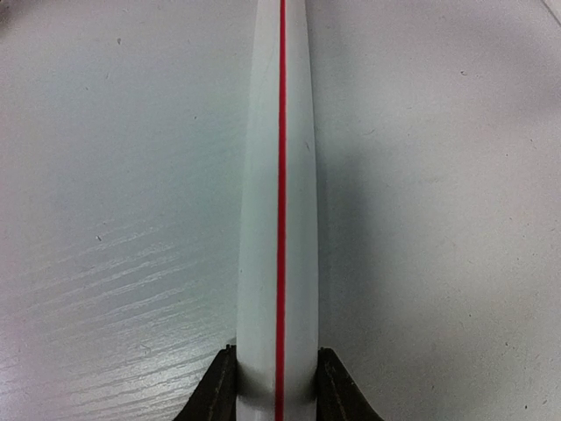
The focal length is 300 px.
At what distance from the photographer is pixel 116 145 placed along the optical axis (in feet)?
0.36

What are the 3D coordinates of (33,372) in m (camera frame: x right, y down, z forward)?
(-0.096, 0.065, 0.082)

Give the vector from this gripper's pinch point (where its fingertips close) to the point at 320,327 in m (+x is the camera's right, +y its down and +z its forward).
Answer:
(0.014, -0.011, 0.004)

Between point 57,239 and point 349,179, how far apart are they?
0.12 metres

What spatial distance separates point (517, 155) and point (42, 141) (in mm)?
241

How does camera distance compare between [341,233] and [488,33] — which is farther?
[488,33]

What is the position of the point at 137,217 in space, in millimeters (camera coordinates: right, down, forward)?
(-50, 2, 103)

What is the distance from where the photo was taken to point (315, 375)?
0.09m

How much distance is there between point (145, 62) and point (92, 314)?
0.11 meters

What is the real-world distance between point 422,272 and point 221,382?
0.08 m

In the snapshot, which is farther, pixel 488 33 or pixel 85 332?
pixel 488 33

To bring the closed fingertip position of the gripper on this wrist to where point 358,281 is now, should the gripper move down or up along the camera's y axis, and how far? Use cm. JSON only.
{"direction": "up", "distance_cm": 2.6}

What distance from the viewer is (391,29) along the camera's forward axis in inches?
5.64

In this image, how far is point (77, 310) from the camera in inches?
3.62

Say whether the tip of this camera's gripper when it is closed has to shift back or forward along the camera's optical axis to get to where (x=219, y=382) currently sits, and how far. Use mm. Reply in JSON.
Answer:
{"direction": "back", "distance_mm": 24}

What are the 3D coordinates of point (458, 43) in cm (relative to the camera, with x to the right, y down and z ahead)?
(11.7, -10.7, 14.7)

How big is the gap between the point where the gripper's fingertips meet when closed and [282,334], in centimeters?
1.2

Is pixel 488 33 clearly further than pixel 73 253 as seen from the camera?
Yes

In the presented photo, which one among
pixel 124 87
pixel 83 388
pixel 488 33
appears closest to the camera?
pixel 83 388

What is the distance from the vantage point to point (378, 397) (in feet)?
0.30

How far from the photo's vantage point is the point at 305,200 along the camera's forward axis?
0.11 m

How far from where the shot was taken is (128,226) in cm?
10.2

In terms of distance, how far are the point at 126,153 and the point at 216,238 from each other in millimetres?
51

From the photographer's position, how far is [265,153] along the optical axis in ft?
0.37

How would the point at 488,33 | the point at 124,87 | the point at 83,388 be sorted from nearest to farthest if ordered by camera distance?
the point at 83,388
the point at 124,87
the point at 488,33

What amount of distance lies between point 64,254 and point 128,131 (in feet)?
0.19

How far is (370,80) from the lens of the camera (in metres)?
0.13
